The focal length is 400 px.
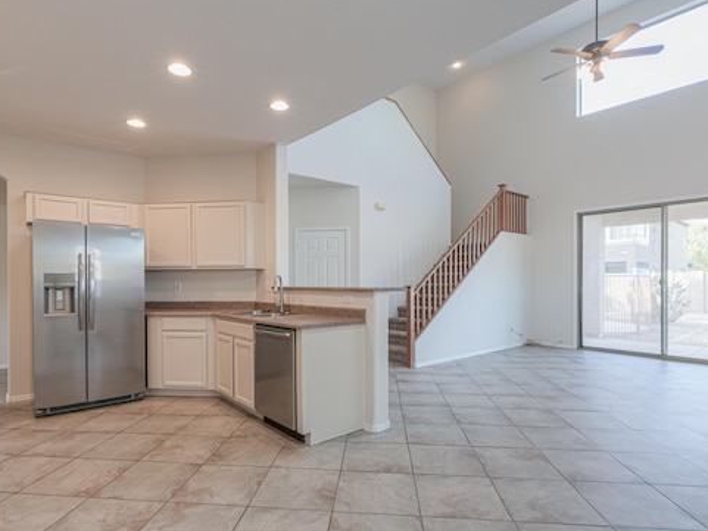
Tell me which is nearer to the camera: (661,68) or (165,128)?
(165,128)

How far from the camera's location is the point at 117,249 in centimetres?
393

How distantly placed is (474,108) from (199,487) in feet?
29.4

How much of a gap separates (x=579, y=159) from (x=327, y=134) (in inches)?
174

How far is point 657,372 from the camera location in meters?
5.35

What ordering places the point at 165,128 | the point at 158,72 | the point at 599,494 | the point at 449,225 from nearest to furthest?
the point at 599,494, the point at 158,72, the point at 165,128, the point at 449,225

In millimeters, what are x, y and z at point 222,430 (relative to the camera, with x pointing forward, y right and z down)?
(3254, -1089, 1369)

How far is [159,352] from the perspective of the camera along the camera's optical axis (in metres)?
4.18

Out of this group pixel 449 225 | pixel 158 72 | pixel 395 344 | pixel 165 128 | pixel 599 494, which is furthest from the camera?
pixel 449 225

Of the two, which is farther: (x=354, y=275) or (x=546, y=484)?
(x=354, y=275)

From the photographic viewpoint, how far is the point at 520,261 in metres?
7.60

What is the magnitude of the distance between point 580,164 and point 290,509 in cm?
732

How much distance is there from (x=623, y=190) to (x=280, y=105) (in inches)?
231

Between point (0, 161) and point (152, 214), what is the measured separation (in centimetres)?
147

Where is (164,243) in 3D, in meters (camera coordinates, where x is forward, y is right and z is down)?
(4.50, -2.15, -0.24)

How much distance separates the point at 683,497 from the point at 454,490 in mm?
1268

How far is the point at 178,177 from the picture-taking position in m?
4.82

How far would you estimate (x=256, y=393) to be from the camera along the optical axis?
340 centimetres

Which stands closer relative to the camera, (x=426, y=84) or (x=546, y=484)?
(x=546, y=484)

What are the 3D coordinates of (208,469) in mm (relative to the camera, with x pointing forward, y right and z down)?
(2543, -952, 1335)

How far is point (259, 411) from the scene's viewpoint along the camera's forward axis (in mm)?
3363

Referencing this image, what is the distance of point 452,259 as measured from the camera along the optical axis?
21.1 feet

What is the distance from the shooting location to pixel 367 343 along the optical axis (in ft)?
10.9
